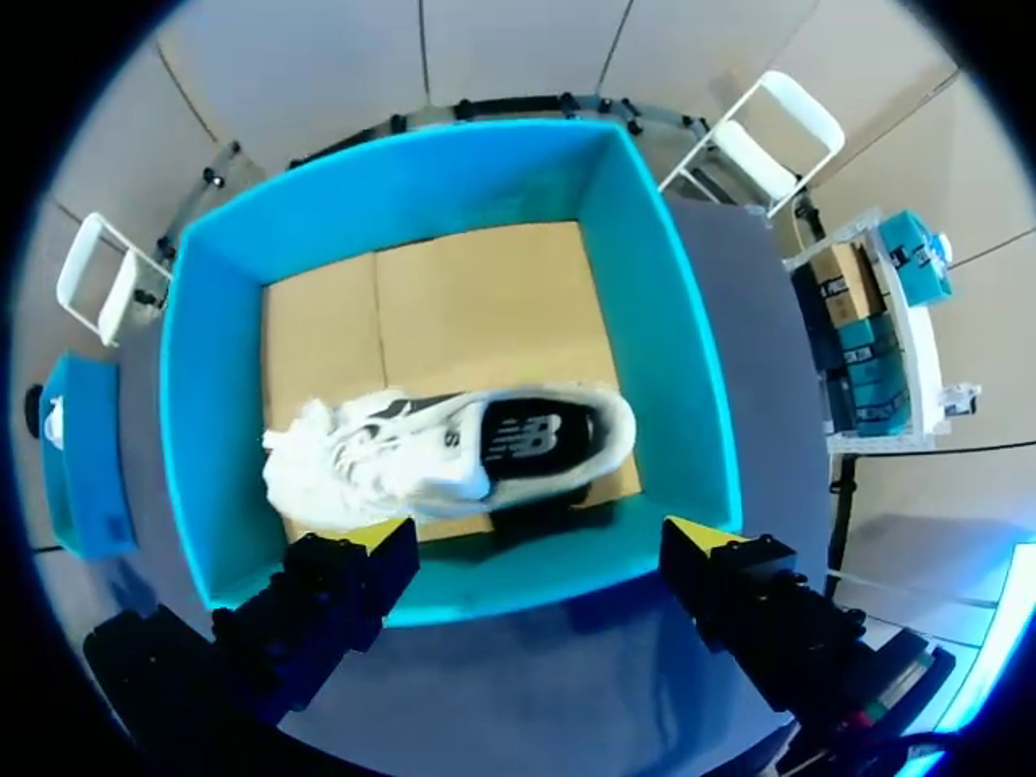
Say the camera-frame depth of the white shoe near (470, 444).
17 cm
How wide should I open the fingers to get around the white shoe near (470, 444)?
7 cm
